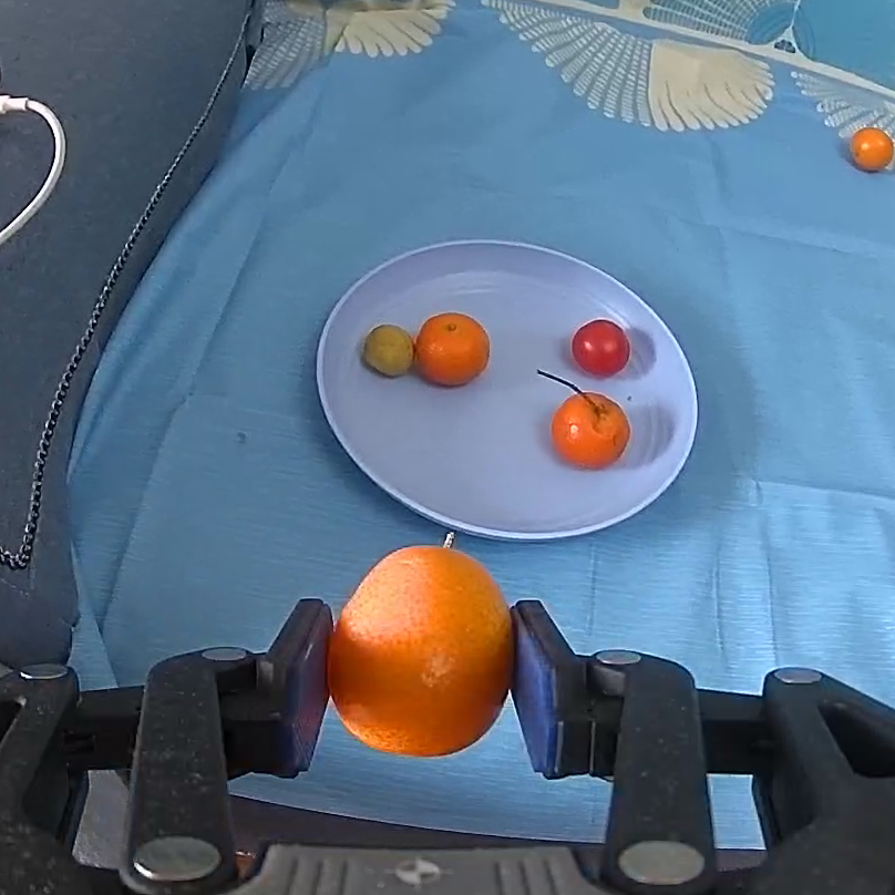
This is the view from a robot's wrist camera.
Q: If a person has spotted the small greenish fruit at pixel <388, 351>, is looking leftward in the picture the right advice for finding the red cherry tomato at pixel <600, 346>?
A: no
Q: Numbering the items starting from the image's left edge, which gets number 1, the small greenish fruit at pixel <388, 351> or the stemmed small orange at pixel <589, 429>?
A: the small greenish fruit
